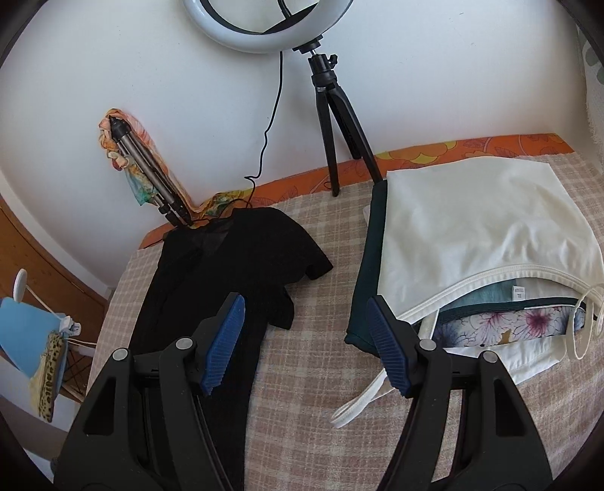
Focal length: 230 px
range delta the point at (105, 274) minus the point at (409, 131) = 78.6 cm
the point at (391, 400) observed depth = 14.9 cm
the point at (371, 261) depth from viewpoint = 19.4 cm
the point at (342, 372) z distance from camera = 18.1 cm
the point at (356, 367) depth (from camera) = 17.9 cm
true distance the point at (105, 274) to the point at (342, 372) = 164.1 cm
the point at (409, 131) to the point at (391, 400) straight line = 36.7 cm
